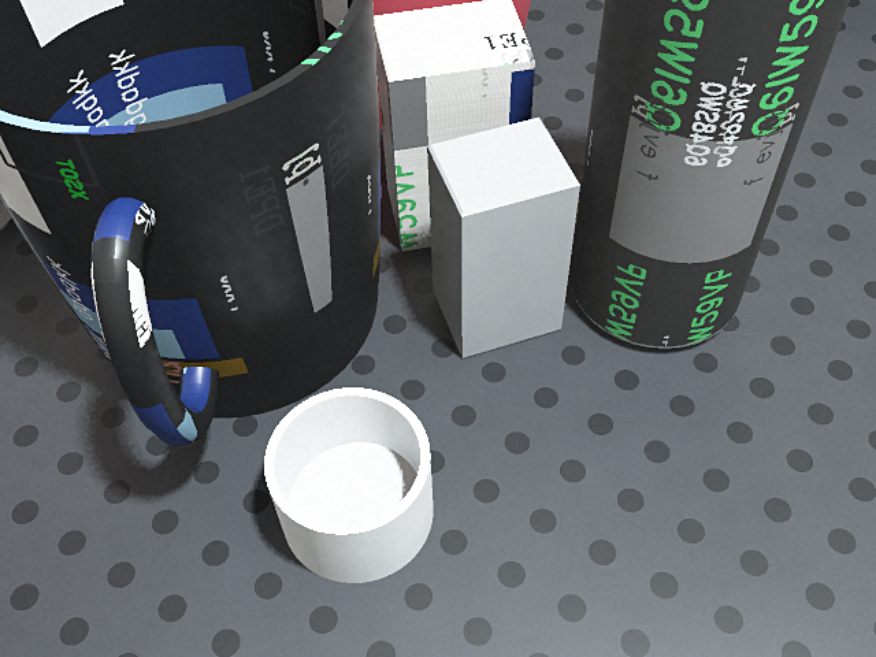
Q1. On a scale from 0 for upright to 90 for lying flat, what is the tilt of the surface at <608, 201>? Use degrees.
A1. 0°

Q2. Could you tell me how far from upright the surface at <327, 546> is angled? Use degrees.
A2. 0°

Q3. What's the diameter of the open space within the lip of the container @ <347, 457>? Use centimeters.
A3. 4 cm

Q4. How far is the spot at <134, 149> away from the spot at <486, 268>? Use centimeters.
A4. 10 cm

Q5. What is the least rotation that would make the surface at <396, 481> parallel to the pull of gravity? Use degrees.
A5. 90°

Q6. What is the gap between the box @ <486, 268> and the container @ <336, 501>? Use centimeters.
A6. 4 cm

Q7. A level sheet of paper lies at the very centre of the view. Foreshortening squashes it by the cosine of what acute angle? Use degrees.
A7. 36°

